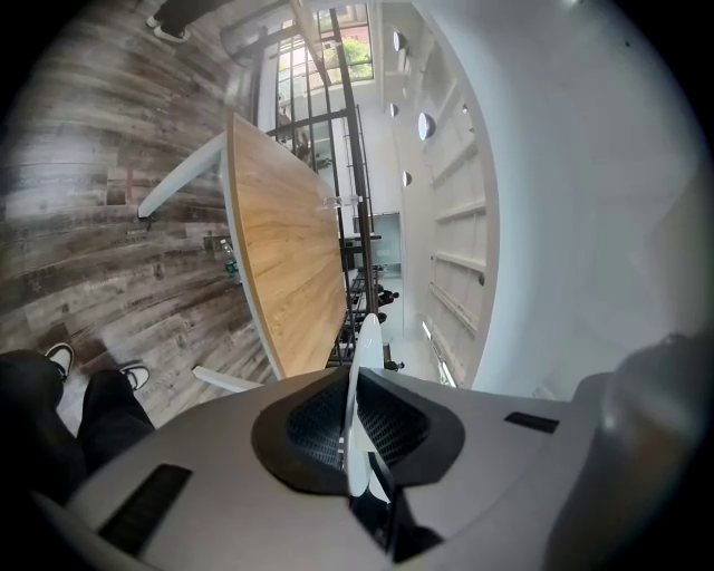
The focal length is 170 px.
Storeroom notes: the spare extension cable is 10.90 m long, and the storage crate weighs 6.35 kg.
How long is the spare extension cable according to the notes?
The spare extension cable is 10.90 m long.
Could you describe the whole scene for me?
This is a wide, fisheye view turned on its side, showing an indoor space with weathered wood-look flooring, a wood-topped table and a dark metal railing. White walls and a ceiling with round lights fill the other side, and a window lets in daylight. Part of a grey device with pale jaws fills the foreground, and the legs and shoes of people standing nearby can be seen.
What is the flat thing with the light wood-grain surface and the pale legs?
A table
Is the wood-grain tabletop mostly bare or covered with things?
Mostly bare
quick q: the spot at (x=359, y=317) farther from cam than the table seen at (x=283, y=258)?
yes
